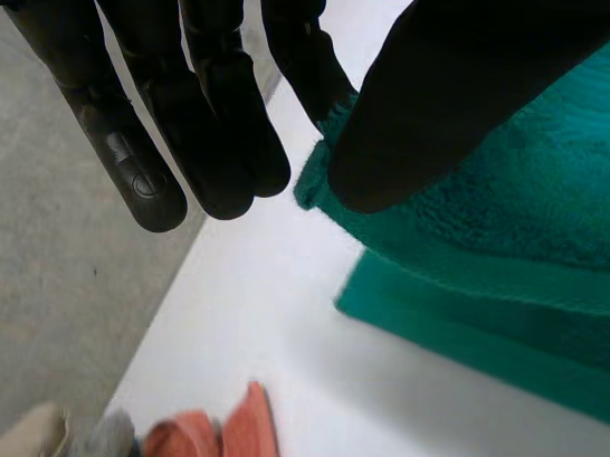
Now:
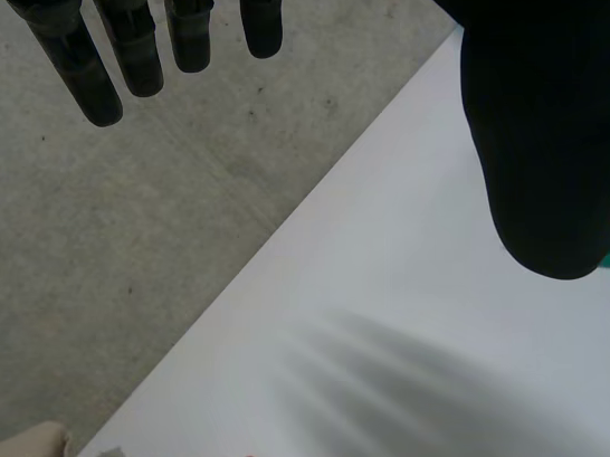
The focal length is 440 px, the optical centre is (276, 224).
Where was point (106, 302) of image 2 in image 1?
[74, 289]
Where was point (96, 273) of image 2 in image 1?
[55, 262]
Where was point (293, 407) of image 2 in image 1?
[283, 325]
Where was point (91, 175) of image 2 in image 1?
[19, 164]
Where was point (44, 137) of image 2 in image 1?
out of view
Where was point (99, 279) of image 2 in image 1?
[60, 268]
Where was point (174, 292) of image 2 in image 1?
[141, 262]
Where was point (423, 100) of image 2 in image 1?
[342, 10]
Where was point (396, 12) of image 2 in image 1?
out of view
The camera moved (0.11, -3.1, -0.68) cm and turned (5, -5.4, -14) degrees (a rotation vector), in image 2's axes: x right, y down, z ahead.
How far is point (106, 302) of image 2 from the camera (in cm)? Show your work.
In image 1: (74, 289)
Lens distortion: small
Without the rotation = (74, 289) rotated by (-5, 5.4, 14) degrees = (106, 280)
Shift in y = 280 - 302 = -22 px
Pixels from centre = 280 - 224 = 56 px
Depth = (focal length × move down - pixels from centre × move ahead) / shift = (440 × (-3.1) - 56 × (-0.68)) / (-22) = (-1364 - (-38.08)) / (-22) = -1325.92 / (-22) = 60.3 cm
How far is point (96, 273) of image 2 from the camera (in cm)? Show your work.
In image 1: (55, 262)
Lens distortion: small
Without the rotation = (55, 262) rotated by (-5, 5.4, 14) degrees = (96, 250)
Shift in y = 250 - 273 = -23 px
Pixels from centre = 250 - 224 = 26 px
Depth = (focal length × move down - pixels from centre × move ahead) / shift = (440 × (-3.1) - 26 × (-0.68)) / (-23) = (-1364 - (-17.68)) / (-23) = -1346.32 / (-23) = 58.5 cm
